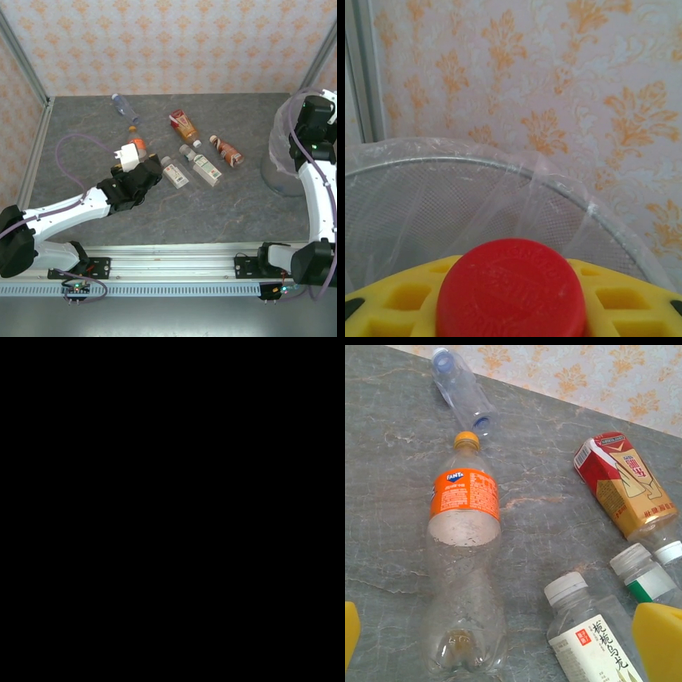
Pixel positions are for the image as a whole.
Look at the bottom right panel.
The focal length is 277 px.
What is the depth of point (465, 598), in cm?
20.7
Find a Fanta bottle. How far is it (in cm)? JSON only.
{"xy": [464, 527], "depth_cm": 23.5}
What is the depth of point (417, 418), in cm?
39.9
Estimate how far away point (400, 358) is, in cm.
47.7
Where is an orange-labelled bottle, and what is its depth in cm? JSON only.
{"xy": [464, 495], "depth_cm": 25.1}
